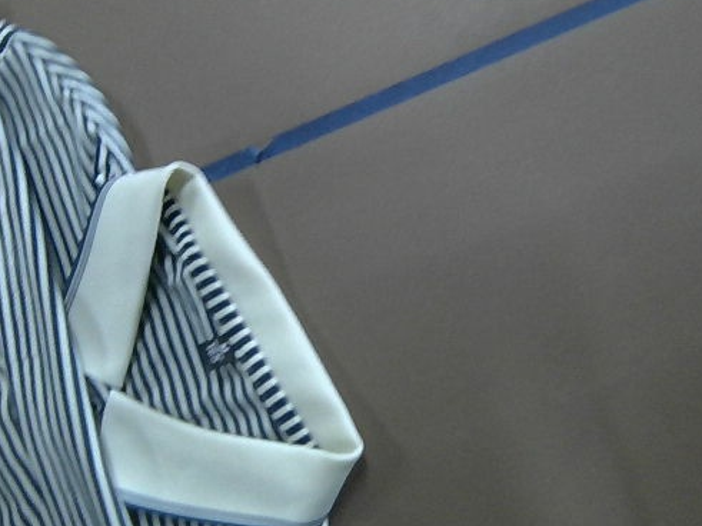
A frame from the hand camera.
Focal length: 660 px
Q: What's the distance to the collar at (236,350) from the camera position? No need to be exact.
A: 12 in
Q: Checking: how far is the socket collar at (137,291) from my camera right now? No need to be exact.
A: not in view
